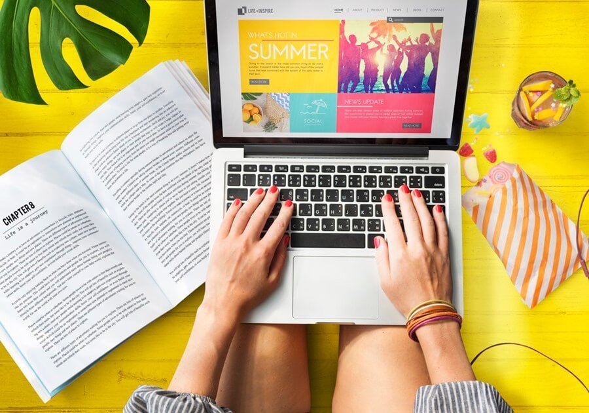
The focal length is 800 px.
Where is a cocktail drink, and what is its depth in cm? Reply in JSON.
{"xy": [543, 101], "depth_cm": 105.1}
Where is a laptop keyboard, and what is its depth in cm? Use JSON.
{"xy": [335, 197], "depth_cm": 99.9}
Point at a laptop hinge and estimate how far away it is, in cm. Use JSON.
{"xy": [336, 150], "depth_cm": 101.1}
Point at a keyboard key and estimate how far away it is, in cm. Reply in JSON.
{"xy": [327, 240], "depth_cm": 99.0}
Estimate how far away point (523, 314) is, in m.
1.045
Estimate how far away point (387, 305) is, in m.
0.989
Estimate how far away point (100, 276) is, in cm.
103.7
